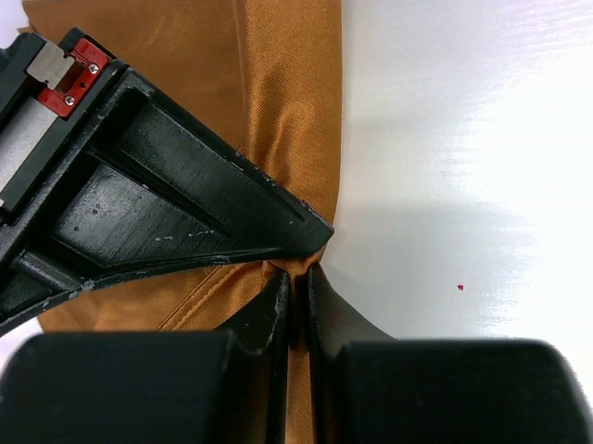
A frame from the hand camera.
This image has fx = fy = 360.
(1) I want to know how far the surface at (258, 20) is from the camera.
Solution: Estimated at 0.137m.
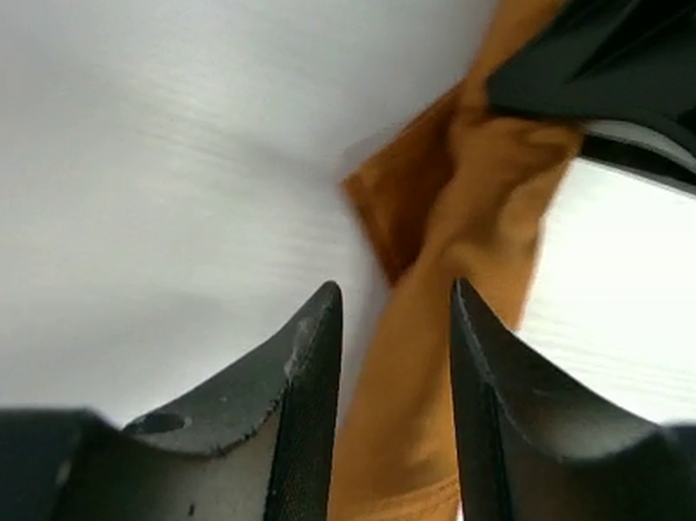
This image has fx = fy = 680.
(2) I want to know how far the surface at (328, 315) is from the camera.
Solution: Estimated at 0.125m.
